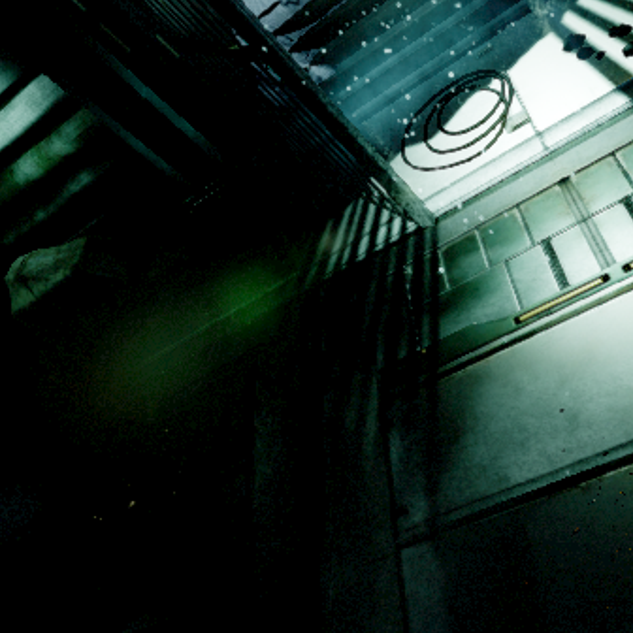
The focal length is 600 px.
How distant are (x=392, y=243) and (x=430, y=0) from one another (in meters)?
2.17

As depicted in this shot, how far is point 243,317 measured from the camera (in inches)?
179

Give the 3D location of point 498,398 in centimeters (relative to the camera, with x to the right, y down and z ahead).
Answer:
(85, 36, 282)

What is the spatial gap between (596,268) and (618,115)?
1.01 meters

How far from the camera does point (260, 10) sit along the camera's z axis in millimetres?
4981

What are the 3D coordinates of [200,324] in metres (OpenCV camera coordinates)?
(-0.88, 0.02, 4.87)

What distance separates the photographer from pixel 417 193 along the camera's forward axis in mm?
3925

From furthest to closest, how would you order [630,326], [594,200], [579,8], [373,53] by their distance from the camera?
[373,53] → [579,8] → [594,200] → [630,326]

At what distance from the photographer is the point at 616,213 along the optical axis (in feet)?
9.29

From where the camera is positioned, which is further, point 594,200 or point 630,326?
point 594,200

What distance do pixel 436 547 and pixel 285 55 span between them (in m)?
2.32

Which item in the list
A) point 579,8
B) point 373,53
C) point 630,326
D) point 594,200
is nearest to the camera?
point 630,326

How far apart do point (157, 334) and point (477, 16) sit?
3604 mm

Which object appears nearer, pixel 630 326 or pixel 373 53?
pixel 630 326

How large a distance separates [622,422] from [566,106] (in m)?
1.99

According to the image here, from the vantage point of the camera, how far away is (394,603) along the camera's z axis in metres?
2.74

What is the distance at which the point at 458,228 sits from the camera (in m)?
3.51

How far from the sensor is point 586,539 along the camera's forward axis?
2.31m

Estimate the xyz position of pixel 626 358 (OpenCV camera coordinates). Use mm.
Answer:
(1309, 168, 2488)

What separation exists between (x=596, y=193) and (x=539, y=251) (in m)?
0.43

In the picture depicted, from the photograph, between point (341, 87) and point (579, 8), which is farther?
point (341, 87)

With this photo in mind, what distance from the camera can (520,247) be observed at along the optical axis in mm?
3137

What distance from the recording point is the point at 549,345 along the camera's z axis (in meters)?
2.76
